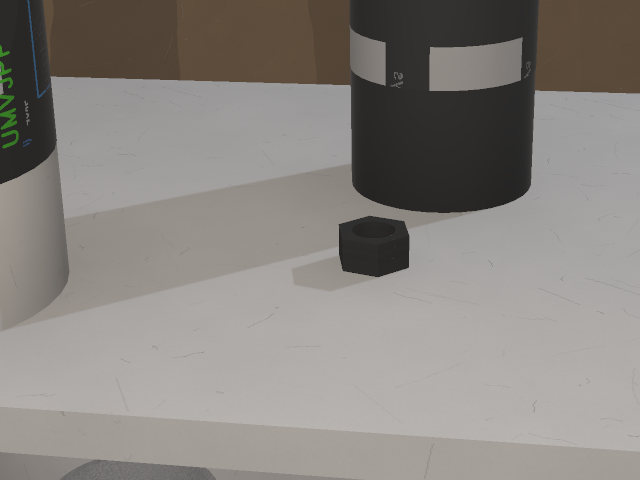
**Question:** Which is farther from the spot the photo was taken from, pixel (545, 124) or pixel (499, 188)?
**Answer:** Pixel (545, 124).

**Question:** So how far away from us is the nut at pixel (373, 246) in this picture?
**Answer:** ~0.390 m.

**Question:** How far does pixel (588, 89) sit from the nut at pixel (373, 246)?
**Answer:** ~0.507 m.

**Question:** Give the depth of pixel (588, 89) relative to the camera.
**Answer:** ~0.864 m.

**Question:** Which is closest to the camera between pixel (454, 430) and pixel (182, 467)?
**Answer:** Pixel (454, 430).

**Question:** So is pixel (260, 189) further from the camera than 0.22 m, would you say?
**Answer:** Yes.

